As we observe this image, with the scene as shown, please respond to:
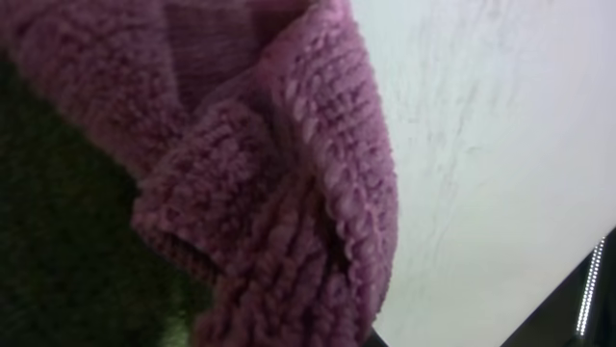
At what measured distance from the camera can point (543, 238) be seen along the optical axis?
0.475m

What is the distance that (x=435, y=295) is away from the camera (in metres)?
0.665

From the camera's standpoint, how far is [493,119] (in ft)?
1.189

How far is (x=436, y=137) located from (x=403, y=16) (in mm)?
159

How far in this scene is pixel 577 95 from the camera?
0.324m

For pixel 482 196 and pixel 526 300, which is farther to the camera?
pixel 526 300

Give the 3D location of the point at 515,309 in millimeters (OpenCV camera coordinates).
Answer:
(415, 274, 626)

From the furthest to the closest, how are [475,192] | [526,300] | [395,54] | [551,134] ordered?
[526,300], [475,192], [551,134], [395,54]

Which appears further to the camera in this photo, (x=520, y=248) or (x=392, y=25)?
(x=520, y=248)

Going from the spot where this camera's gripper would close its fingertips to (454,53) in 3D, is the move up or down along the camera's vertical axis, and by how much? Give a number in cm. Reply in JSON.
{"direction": "up", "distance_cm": 15.6}

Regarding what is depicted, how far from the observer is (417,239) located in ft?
1.806

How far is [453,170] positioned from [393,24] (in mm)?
222

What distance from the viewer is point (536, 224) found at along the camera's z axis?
460mm

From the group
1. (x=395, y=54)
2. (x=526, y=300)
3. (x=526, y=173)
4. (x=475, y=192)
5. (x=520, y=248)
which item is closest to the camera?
(x=395, y=54)

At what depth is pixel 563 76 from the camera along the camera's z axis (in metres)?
0.312

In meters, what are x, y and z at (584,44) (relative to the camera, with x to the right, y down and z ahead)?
(0.256, -0.121, 0.289)

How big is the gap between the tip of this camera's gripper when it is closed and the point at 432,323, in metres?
0.800

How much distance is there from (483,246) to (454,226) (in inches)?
2.61

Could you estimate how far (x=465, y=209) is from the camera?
47.6 centimetres

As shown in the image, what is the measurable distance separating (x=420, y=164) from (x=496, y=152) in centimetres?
9.4

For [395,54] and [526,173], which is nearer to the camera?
[395,54]

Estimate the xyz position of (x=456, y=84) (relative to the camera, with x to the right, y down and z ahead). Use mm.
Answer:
(160, -98, 340)

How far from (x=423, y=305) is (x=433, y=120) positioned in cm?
49.9

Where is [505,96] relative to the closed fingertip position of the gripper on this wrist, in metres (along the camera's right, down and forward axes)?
(0.215, -0.118, 0.244)

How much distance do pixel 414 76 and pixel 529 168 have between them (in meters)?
0.207

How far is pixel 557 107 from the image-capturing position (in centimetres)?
33.6
